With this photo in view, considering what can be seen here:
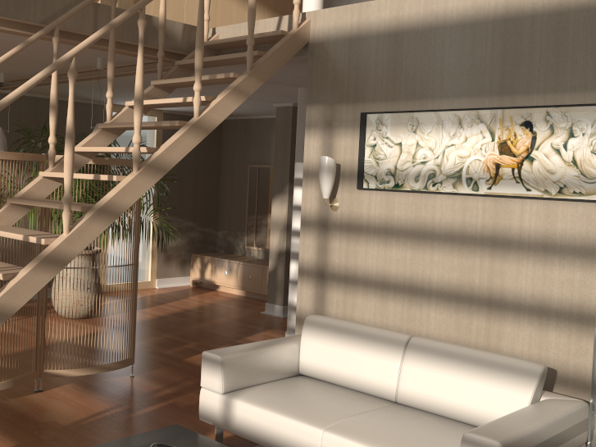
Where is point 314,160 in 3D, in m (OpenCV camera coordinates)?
(0.11, -0.43, 4.93)

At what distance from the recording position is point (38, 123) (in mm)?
8319

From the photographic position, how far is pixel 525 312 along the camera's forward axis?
3.96 metres

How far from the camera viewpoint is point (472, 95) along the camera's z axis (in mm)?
4144

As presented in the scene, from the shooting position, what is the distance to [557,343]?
385 centimetres

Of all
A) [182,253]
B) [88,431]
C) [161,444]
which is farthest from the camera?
[182,253]

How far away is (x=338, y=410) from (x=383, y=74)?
208 centimetres

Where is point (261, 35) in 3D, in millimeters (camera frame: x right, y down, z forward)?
(-248, -1288, 4950)

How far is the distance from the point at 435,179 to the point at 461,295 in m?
0.68

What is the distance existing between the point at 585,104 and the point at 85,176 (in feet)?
8.94

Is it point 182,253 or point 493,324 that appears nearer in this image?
point 493,324

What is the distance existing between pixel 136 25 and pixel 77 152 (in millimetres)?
1091

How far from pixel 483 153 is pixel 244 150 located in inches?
250

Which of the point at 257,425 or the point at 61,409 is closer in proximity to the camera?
the point at 257,425

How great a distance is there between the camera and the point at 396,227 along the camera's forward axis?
14.7 feet

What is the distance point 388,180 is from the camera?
451 cm

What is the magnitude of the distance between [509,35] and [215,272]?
21.0 feet

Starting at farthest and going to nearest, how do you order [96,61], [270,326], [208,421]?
[270,326]
[96,61]
[208,421]

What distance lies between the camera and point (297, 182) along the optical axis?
6727 millimetres

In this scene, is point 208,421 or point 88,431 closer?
point 208,421

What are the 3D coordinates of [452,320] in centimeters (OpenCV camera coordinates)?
(88, 55, 425)

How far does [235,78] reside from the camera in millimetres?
4586

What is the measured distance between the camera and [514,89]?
398 cm
